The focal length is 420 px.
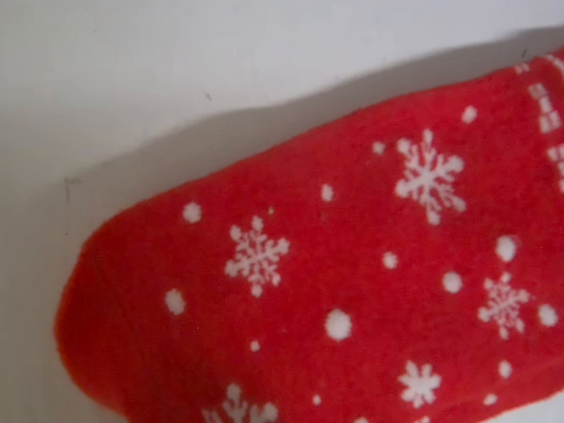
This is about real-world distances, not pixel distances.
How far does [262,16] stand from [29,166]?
7.0cm

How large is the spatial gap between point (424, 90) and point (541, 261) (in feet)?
0.187

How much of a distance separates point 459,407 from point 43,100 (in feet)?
0.434

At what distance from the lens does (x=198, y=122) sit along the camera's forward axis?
109 mm

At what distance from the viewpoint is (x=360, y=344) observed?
0.107 meters

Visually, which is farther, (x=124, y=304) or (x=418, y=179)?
(x=418, y=179)

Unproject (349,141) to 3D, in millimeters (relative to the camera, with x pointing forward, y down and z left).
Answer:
(118, -17, -17)

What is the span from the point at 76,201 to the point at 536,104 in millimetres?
135

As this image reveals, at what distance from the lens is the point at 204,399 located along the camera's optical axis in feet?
0.299

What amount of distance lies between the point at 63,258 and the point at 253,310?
0.158 ft

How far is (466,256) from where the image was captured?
0.125 metres

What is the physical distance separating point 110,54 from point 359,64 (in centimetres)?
6.8

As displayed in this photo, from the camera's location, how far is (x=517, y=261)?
0.131 m

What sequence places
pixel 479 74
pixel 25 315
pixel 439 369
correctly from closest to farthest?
pixel 25 315 → pixel 439 369 → pixel 479 74

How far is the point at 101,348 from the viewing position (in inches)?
3.53

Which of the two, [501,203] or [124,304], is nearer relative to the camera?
[124,304]

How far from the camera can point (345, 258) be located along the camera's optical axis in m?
0.111

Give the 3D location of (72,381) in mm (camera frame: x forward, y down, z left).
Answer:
(91, 39, 51)

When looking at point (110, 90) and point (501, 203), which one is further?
point (501, 203)

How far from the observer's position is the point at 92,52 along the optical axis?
9.9cm

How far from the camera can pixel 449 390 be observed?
0.378 feet

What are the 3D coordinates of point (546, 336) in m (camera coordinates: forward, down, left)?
(0.129, 0.034, -0.073)

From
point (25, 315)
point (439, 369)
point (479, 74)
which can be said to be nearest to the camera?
point (25, 315)
